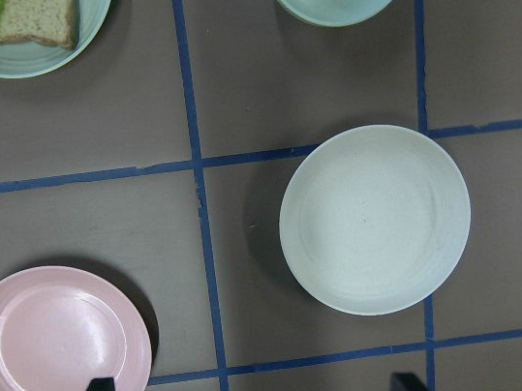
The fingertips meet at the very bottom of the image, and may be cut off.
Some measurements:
Determine the axial distance between the fingertips and the pink plate at pixel (53,328).
a. 19 cm
b. 33 cm
c. 59 cm
Answer: b.
Measure the sideways offset of the pink plate at pixel (53,328) from the jaws.
a. left: 19 cm
b. right: 19 cm
Answer: a.
How far to the left or right of where the gripper is pointing is the white plate at pixel (374,222)?
a. right: 16 cm
b. left: 16 cm
Answer: a.
please estimate depth for the white plate at pixel (374,222)
a. 32 cm
b. 49 cm
Answer: b.
